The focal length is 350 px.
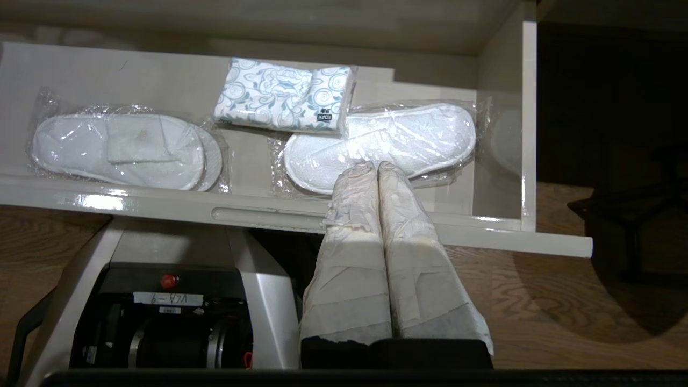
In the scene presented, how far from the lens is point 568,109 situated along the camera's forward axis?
0.944 meters

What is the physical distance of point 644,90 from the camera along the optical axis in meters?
0.954

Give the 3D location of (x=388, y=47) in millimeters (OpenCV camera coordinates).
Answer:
(66, -235, 546)

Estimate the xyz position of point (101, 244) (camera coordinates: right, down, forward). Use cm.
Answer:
(-46.7, 9.3, 65.2)

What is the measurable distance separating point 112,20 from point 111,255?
0.411 m

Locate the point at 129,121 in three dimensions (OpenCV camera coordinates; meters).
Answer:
(-0.308, -0.106, 0.487)

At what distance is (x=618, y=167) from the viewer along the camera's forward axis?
0.913 metres

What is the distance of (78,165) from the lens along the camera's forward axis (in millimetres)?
476

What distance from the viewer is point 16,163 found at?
1.682 ft

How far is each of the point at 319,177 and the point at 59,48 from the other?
18.96 inches

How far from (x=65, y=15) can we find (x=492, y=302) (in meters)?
1.029

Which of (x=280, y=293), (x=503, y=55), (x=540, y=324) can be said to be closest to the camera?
(x=503, y=55)

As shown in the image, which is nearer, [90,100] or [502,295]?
[90,100]

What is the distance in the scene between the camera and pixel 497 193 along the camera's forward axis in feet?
1.397

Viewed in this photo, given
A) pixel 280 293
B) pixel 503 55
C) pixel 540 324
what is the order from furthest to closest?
pixel 540 324 → pixel 280 293 → pixel 503 55

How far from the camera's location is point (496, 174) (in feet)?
1.410

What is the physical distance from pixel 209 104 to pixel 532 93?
1.451 ft

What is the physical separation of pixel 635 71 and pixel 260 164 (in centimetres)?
108.9

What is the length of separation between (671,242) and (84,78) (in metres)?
1.358

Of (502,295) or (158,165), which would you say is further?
(502,295)

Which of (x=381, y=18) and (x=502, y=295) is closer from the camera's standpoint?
(x=381, y=18)

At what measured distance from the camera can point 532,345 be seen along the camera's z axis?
33.17 inches

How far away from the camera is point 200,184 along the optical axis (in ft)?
1.607
